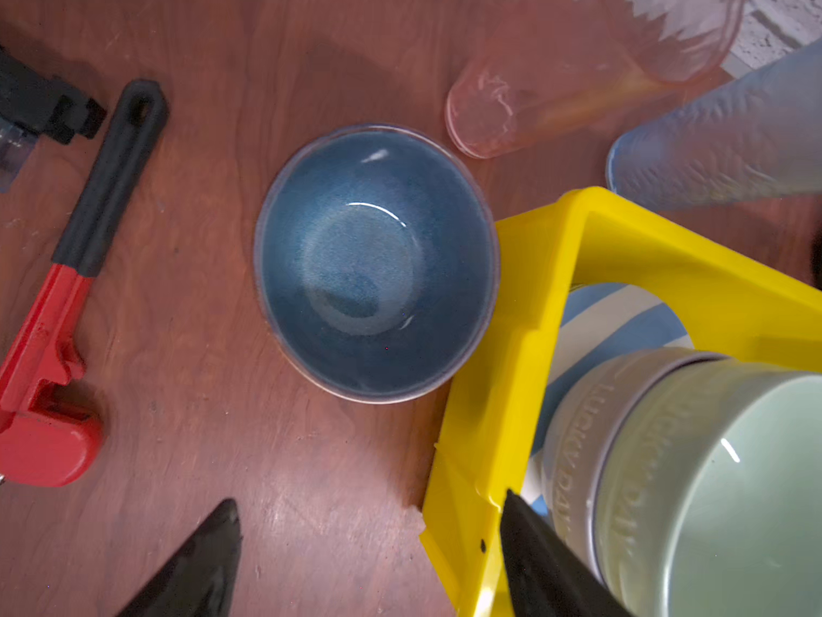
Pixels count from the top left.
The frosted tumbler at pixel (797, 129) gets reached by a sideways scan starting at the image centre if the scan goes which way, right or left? right
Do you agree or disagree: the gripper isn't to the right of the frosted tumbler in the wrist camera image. agree
